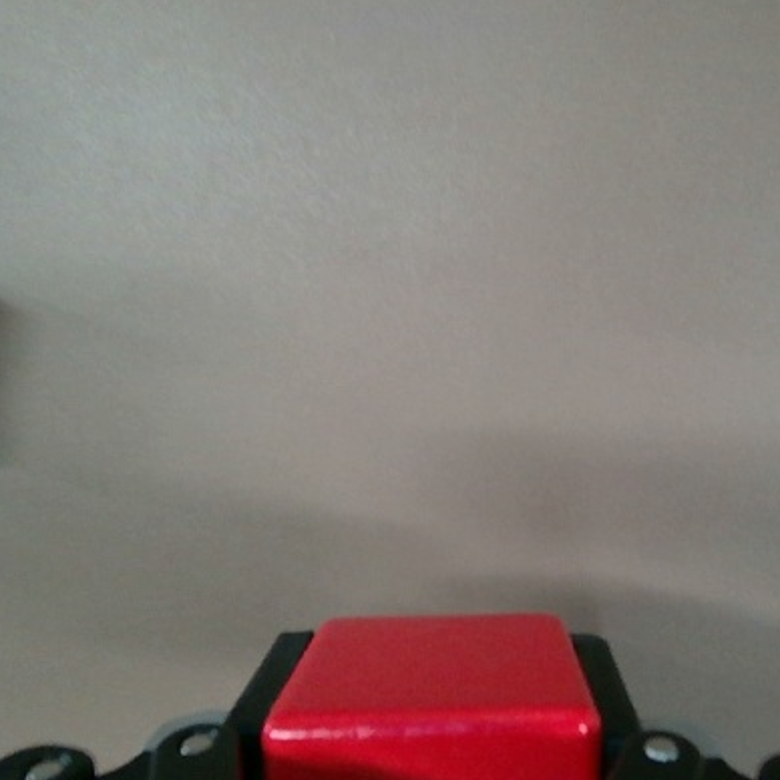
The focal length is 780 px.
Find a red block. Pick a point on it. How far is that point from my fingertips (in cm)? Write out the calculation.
Where the fingertips would meet: at (450, 680), depth: about 16.4 cm
Red block: at (431, 744), depth: about 11.8 cm
Forward = object depth - fingertip depth = 11.8 - 16.4 = -4.6 cm
Right of the fingertips: about 0.0 cm
Down from the fingertips: about -0.7 cm
Distance = sqrt(forward^2 + right^2 + down^2) = sqrt((-4.6)^2 + 0.0^2 + (-0.7)^2) = 4.7 cm
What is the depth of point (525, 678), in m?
0.131
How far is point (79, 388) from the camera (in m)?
0.239
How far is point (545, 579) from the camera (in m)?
0.241
